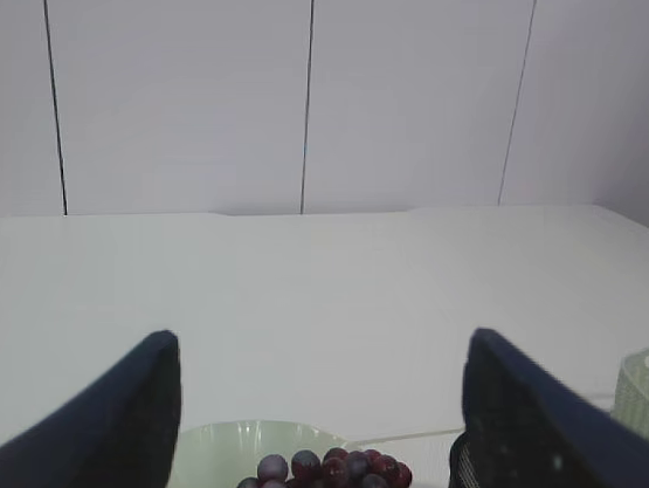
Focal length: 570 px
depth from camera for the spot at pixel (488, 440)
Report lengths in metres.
0.107 m
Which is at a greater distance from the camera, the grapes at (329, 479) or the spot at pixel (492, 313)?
the spot at pixel (492, 313)
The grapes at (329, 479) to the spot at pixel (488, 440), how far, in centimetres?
27.5 cm
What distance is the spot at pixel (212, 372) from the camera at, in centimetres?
58.0 cm
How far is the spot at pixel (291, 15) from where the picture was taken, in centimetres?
88.4 cm
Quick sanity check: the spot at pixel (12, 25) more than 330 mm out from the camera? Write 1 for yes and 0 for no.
1
